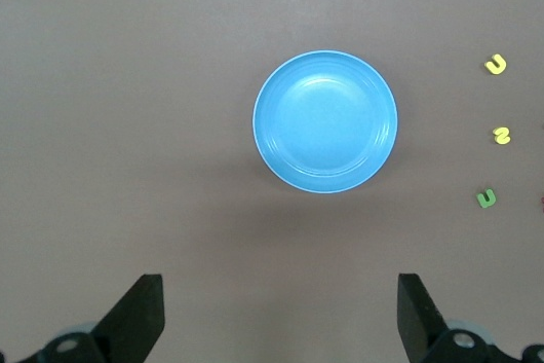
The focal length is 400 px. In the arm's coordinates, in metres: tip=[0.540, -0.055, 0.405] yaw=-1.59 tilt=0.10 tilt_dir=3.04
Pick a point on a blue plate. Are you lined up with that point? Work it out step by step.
Blue plate: pixel (325, 112)
Going straight down, the gripper lands at: (301, 123)
Offset right in the picture ≈ 0.034 m
Offset up in the picture ≈ 0.014 m
Picture right, in the arm's axes = (cos(yaw), sin(yaw)) = (cos(-1.59), sin(-1.59)) = (-0.019, -1.000)
Picture up, in the arm's axes = (-sin(yaw), cos(yaw)) = (1.000, -0.019)
Move = offset right × picture right + offset up × picture up = 0.034 × (-0.019, -1.000) + 0.014 × (1.000, -0.019) = (0.013, -0.034) m
Goal = tip + move = (0.540, -0.055) + (0.013, -0.034) = (0.553, -0.089) m
Length of the move = √(0.013² + (-0.034)²) = 0.036 m
Lined up (within 0.02 m)? 0.036 ≥ 0.02, so no
